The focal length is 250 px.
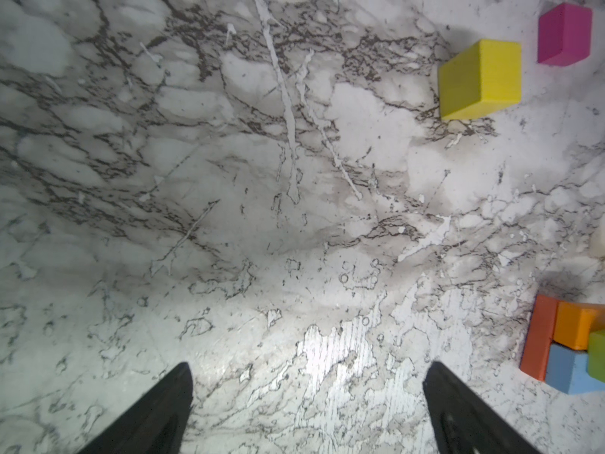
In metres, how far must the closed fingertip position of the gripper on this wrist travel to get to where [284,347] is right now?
0.05

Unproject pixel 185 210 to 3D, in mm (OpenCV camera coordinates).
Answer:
(-57, -7, 126)

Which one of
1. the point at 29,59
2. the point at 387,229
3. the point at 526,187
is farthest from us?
the point at 526,187

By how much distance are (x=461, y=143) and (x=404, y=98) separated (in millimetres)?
51

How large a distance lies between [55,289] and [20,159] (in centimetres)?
5.2

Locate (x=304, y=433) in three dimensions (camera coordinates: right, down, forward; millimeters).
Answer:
(1, 117, 150)

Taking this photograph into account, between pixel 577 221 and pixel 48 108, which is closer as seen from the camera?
pixel 48 108

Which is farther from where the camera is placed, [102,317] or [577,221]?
[577,221]

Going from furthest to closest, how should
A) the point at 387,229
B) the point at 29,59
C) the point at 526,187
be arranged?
the point at 526,187 > the point at 387,229 > the point at 29,59

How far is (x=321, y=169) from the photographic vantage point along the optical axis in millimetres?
144

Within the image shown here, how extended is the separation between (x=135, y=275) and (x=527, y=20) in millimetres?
293

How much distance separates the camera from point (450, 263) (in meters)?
0.17

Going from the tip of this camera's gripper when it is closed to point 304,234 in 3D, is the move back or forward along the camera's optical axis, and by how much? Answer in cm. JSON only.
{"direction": "forward", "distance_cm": 5.1}

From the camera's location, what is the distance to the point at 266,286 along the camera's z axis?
0.456ft

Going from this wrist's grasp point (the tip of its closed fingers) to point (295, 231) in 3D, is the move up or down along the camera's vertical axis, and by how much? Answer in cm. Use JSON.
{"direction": "up", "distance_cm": 5.1}

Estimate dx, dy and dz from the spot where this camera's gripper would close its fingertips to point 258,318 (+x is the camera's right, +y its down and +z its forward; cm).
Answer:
(-2.5, -0.6, 4.6)

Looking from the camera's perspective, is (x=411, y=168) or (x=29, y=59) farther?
(x=411, y=168)

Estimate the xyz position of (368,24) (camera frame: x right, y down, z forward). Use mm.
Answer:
(38, -108, 147)

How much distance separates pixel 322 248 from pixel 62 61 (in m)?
0.14

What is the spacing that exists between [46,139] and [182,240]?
2.57 inches

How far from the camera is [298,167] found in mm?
140

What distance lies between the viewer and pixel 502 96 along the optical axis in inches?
5.52

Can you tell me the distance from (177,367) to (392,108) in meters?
0.16

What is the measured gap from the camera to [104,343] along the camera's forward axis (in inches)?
4.70

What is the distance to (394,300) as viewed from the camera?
0.534 feet

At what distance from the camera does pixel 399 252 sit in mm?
162

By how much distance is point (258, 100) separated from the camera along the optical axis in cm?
13.3
